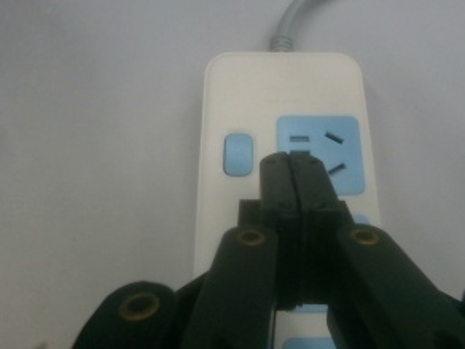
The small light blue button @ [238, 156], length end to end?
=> It comes to about 1.8 centimetres.
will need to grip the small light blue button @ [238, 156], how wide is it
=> The small light blue button @ [238, 156]: about 1.1 centimetres.
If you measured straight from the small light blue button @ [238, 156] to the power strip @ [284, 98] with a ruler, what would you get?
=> Best guess: 3.4 centimetres.
